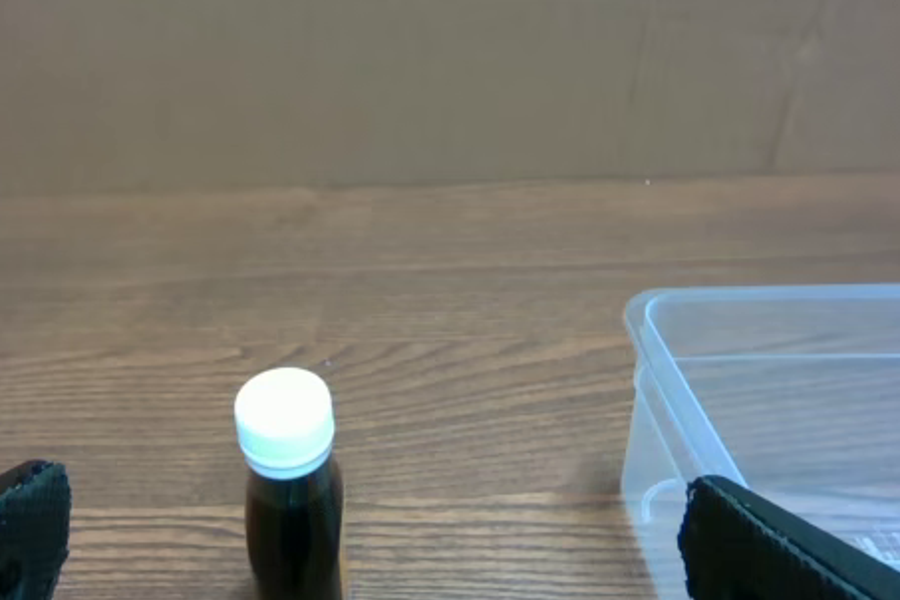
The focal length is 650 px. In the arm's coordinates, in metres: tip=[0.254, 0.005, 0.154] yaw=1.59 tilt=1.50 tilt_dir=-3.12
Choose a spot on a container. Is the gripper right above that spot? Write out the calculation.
Container: pixel (823, 390)
Spot straight below the gripper: below the image
Gap right in the image: about 0.193 m
Gap up in the image: about 0.148 m
Image right, in the arm's axes = (cos(yaw), sin(yaw)) = (cos(1.59), sin(1.59)) = (-0.019, 1.000)
Image up, in the arm's axes = (-sin(yaw), cos(yaw)) = (-1.000, -0.019)
Move = gap right * image right + gap up * image up = 0.193 * (-0.019, 1.000) + 0.148 * (-1.000, -0.019) = (-0.152, 0.190) m
Goal = tip + move = (0.254, 0.005) + (-0.152, 0.190) = (0.102, 0.195) m
Distance to move = sqrt((-0.152)^2 + 0.190^2) = 0.243 m
Lined up (within 0.02 m)? 0.243 >= 0.02, so no
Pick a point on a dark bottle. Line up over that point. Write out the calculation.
Dark bottle: pixel (285, 426)
Spot straight below the gripper: below the image
Gap right in the image: about -0.026 m
Gap up in the image: about 0.075 m
Image right, in the arm's axes = (cos(yaw), sin(yaw)) = (cos(1.59), sin(1.59)) = (-0.019, 1.000)
Image up, in the arm's axes = (-sin(yaw), cos(yaw)) = (-1.000, -0.019)
Move = gap right * image right + gap up * image up = -0.026 * (-0.019, 1.000) + 0.075 * (-1.000, -0.019) = (-0.075, -0.027) m
Goal = tip + move = (0.254, 0.005) + (-0.075, -0.027) = (0.179, -0.022) m
Distance to move = sqrt((-0.075)^2 + (-0.027)^2) = 0.080 m
Lined up before moving (within 0.02 m)? 0.080 >= 0.02, so no
